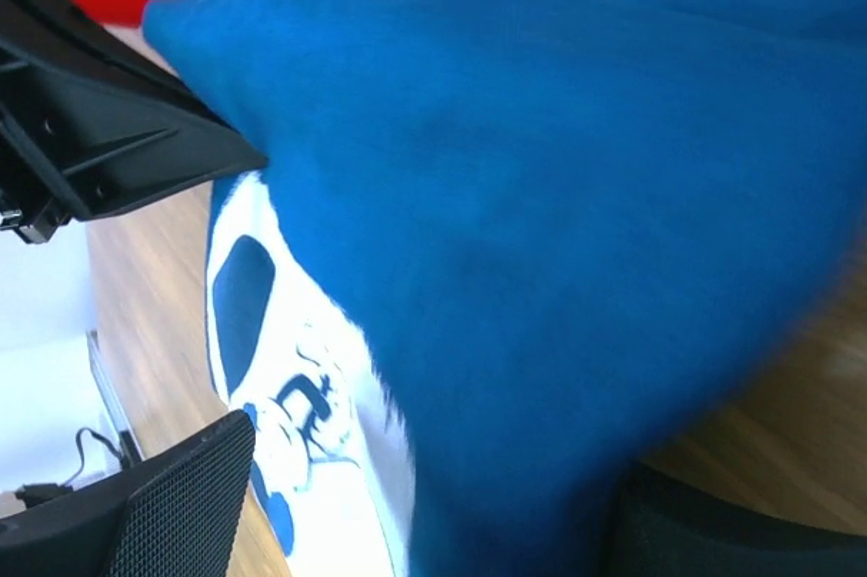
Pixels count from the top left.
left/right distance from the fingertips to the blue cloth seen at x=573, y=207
36 mm right.
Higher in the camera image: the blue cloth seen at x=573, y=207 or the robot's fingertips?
The blue cloth seen at x=573, y=207.
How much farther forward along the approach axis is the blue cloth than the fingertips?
Approximately 7 mm.
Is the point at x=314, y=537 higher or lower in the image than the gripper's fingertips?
Lower.
